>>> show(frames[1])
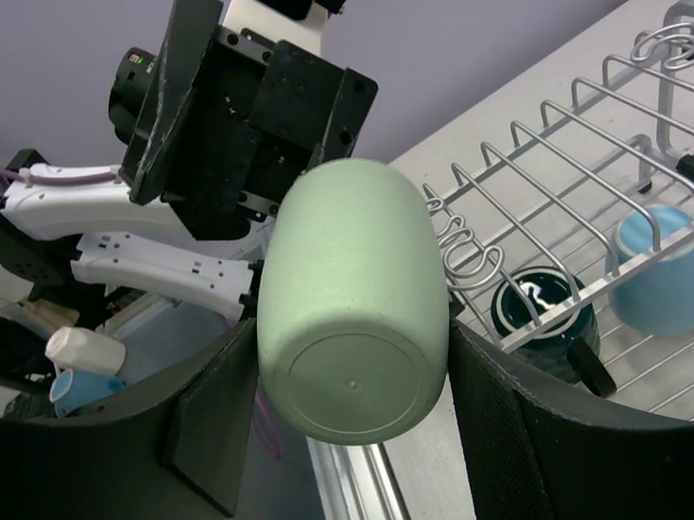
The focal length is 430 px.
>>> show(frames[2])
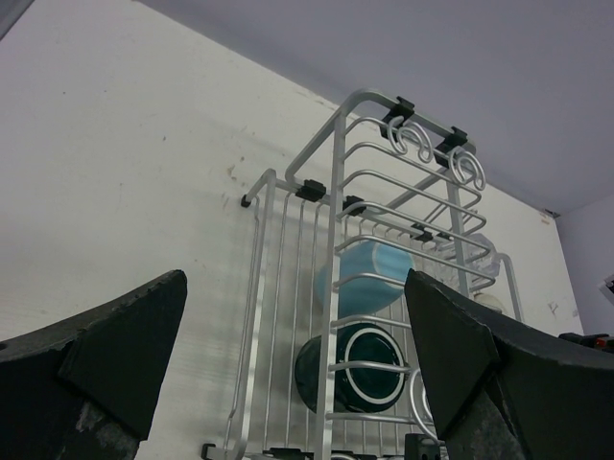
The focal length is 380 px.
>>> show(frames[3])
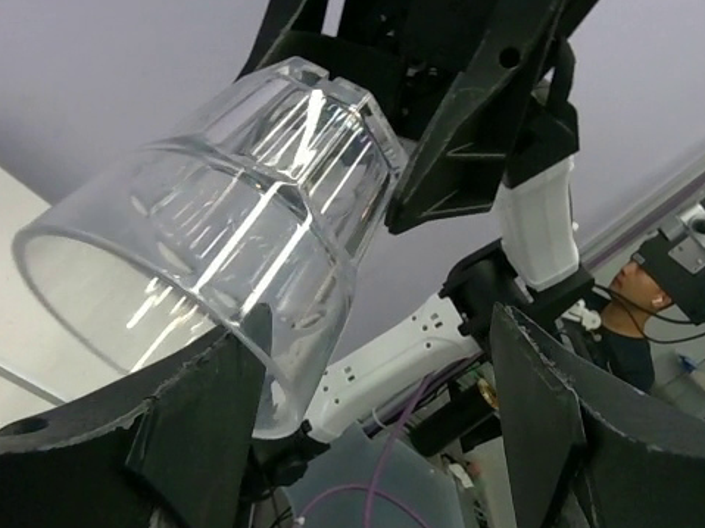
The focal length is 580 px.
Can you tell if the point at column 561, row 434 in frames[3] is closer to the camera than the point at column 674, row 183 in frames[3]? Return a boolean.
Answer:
true
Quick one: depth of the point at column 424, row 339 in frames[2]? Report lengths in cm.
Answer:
roughly 12.6 cm
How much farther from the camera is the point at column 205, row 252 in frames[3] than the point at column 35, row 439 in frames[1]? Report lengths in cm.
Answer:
7.7 cm
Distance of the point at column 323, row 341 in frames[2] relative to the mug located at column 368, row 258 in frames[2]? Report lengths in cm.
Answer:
roughly 14.6 cm
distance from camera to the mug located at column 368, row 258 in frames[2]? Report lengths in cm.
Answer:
roughly 38.5 cm
